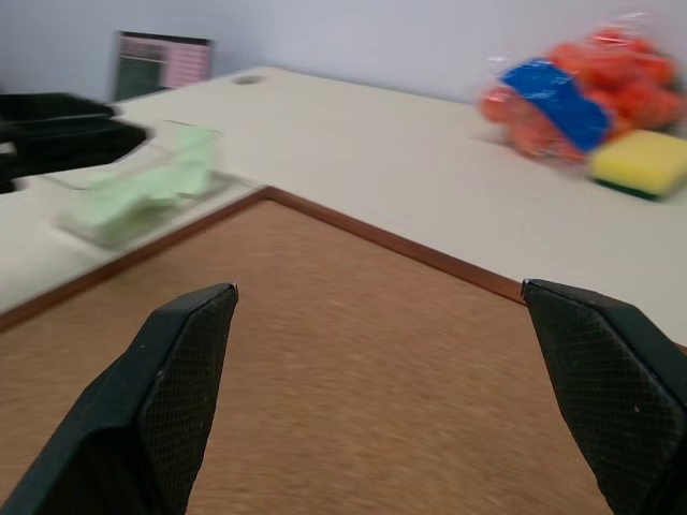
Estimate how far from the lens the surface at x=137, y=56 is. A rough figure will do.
0.93 meters

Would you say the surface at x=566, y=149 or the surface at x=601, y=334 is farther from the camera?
the surface at x=566, y=149

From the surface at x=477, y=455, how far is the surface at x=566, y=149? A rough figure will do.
0.40 meters

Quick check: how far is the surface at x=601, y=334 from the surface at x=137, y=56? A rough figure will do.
1.09 meters

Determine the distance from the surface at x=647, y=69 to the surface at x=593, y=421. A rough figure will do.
0.57 meters

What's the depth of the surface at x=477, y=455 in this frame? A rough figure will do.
0.19 meters

